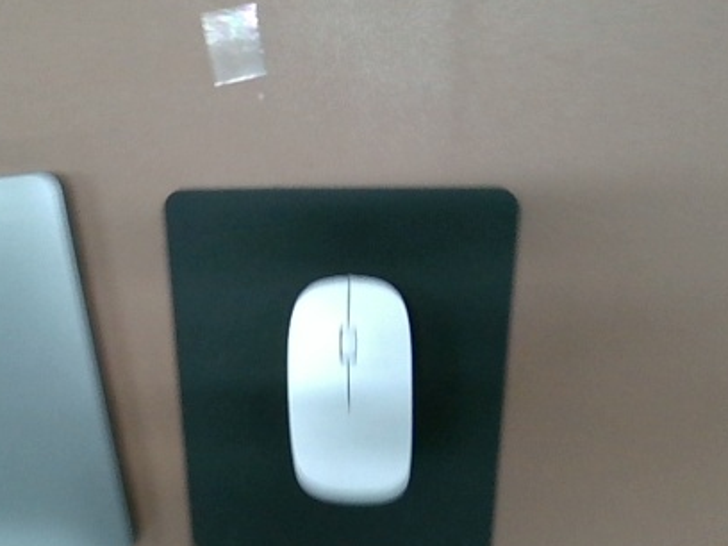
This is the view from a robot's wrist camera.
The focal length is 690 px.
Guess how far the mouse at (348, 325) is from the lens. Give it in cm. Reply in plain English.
From the lens, the mouse at (348, 325) is about 32.6cm away.
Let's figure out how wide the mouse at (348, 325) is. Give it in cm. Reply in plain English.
Measured across, the mouse at (348, 325) comes to 6.0cm.
